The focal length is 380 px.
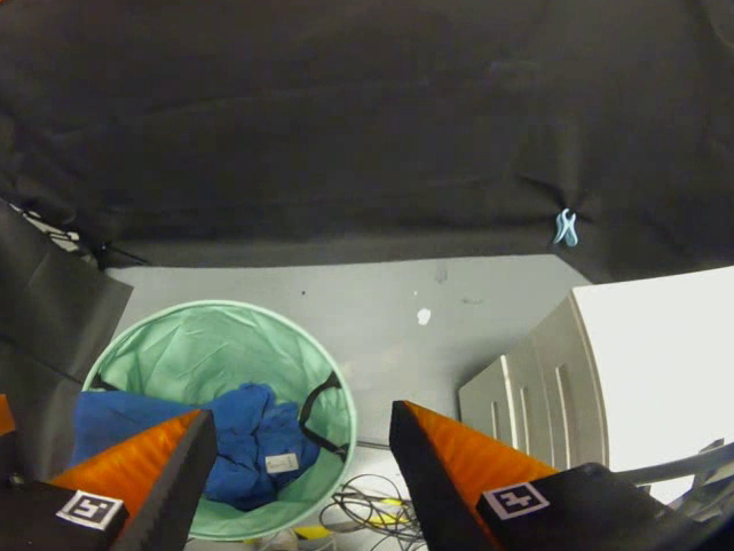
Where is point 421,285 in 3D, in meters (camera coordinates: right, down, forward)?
(0.173, 0.037, 1.143)

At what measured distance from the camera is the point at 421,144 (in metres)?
0.847

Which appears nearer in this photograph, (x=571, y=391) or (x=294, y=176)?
(x=571, y=391)

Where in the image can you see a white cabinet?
(633, 357)

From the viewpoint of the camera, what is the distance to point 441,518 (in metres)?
0.089

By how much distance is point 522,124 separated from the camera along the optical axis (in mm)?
826

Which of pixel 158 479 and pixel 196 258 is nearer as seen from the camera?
pixel 158 479

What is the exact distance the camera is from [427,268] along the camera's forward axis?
3.870 ft

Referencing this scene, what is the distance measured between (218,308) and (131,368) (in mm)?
200

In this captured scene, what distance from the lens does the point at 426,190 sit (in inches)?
38.97

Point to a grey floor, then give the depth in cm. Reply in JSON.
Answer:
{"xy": [381, 311], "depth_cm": 108.6}

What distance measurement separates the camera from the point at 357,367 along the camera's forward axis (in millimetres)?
987

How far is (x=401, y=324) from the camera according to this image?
1.068 m

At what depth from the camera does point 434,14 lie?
1.793 feet

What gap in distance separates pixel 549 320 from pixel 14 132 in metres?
1.135

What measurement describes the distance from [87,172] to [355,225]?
2.461ft

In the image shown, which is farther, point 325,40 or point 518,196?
point 518,196

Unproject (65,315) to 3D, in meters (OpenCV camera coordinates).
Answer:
(-0.888, 0.152, 0.826)

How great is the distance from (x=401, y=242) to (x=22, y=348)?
119.6 cm
